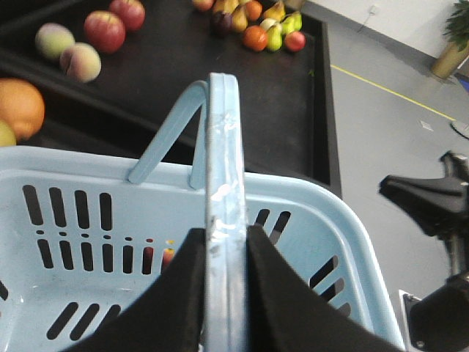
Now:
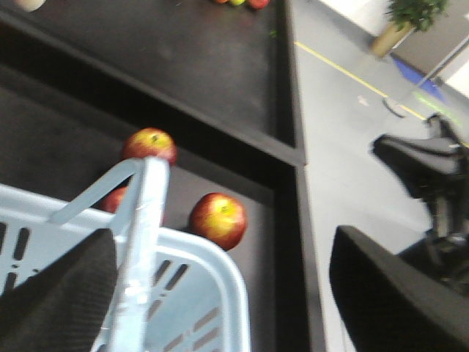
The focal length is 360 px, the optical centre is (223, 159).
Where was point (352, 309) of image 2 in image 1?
on the gripper
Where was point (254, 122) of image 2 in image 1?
[291, 160]
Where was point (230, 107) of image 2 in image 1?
[266, 148]
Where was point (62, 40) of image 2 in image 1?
[112, 105]
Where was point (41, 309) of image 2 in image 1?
on the gripper
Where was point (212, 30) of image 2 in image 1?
[251, 77]
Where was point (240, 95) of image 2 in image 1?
[277, 136]
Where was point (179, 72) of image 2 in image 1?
hidden
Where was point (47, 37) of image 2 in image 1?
[100, 103]
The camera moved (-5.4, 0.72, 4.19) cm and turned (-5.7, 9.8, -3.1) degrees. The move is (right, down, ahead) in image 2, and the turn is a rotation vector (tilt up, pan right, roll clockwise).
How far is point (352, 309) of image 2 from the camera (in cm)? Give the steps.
In image 1: it moves with the camera, so can't triangulate
Depth ~ 8.0 cm
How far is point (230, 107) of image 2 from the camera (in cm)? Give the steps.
In image 1: (266, 148)
Lens distortion: small
Corrected for the turn = (266, 148) rotated by (5.7, -9.8, 3.1) degrees = (206, 113)
Shift in x = 206 - 230 = -24 px
Pixels from centre = 206 - 223 = -17 px
Depth = (focal length * move right - pixels from centre * move ahead) / shift = (360 * (-5.4) - (-17) * 4.19) / (-24) = (-1944 - (-71.23)) / (-24) = -1872.77 / (-24) = 78.0 cm
